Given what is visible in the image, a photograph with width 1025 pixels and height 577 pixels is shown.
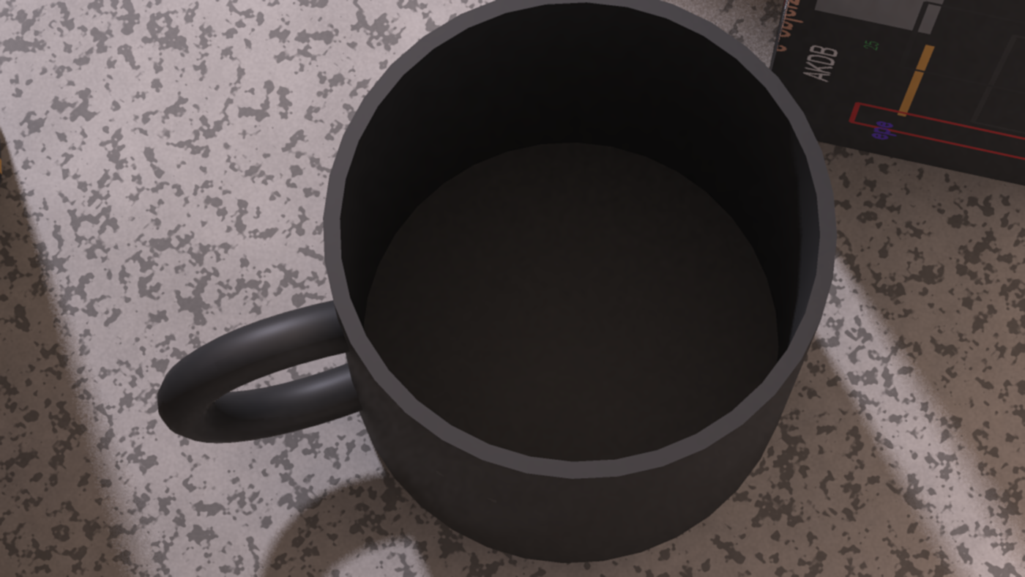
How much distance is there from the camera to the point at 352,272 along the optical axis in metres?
0.526

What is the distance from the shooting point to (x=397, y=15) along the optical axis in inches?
23.17

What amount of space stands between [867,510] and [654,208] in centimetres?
7.6

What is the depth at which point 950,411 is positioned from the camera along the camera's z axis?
56.5 cm

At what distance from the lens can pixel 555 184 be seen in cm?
57.4

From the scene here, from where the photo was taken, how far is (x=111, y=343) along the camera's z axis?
56.9 cm

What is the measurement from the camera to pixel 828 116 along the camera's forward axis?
565mm

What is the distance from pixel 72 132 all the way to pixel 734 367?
0.148m

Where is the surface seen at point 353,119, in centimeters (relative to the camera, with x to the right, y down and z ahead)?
(-2.8, -3.0, 49.4)

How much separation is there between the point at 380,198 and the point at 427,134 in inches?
0.61

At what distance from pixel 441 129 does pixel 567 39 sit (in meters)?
0.037

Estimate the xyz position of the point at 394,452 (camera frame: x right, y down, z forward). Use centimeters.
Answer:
(-2.3, 3.2, 53.2)

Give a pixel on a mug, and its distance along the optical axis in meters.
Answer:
[553,279], 0.568 meters

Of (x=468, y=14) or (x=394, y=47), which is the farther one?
(x=394, y=47)

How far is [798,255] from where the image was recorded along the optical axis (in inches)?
20.58

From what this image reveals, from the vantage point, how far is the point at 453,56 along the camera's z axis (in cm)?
50.8

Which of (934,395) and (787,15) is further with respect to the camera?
(934,395)

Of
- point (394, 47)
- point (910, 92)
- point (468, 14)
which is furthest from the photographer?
point (394, 47)
